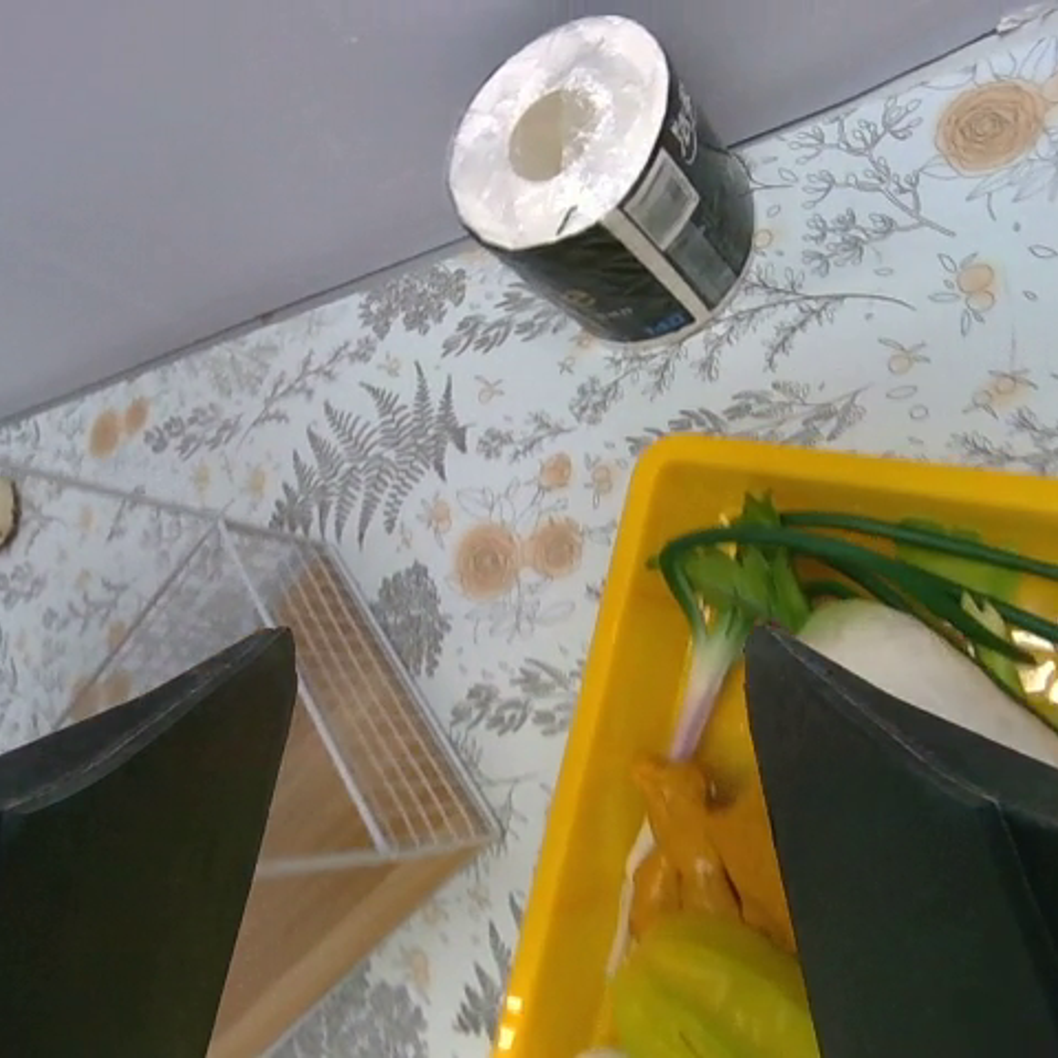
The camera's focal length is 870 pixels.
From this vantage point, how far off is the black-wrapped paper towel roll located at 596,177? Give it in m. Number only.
0.322
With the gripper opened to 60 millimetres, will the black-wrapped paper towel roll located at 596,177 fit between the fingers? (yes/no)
No.
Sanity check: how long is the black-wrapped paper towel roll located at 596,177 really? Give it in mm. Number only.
136
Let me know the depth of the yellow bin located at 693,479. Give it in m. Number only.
0.330
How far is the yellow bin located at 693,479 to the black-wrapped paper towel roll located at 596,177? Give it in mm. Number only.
118
